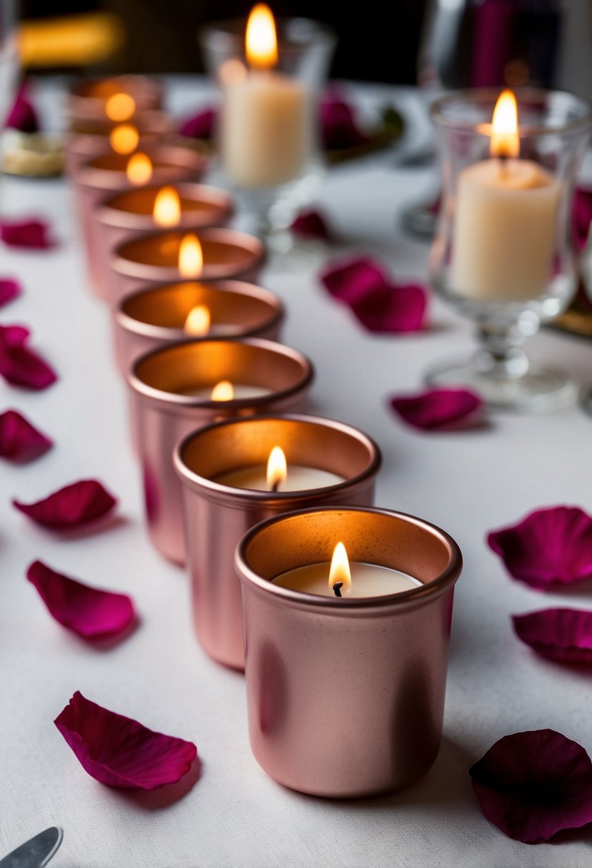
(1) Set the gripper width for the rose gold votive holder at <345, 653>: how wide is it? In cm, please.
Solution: 5.2 centimeters
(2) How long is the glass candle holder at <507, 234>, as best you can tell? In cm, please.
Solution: 12.4 centimeters
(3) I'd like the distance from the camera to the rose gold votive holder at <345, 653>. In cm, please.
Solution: 44.7 centimeters
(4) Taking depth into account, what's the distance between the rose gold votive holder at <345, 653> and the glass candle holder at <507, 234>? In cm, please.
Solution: 28.2 centimeters
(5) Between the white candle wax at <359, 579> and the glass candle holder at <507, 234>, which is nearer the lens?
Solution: the white candle wax
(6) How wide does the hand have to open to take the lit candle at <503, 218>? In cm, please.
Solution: 3.9 centimeters
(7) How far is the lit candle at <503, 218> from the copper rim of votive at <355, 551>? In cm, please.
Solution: 22.9 centimeters
